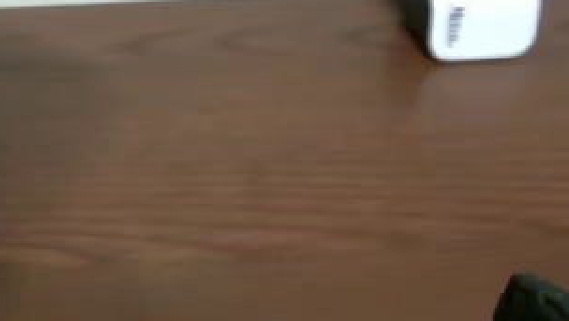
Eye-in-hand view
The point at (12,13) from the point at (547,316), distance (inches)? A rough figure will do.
Roughly 23 in

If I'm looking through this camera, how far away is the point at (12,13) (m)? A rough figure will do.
Roughly 0.56 m

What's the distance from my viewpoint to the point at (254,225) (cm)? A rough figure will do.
Roughly 35 cm

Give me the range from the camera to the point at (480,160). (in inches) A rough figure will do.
Roughly 16 in

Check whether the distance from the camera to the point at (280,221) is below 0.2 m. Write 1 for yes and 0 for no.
0

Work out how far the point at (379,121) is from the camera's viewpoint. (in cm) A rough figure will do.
Roughly 44 cm

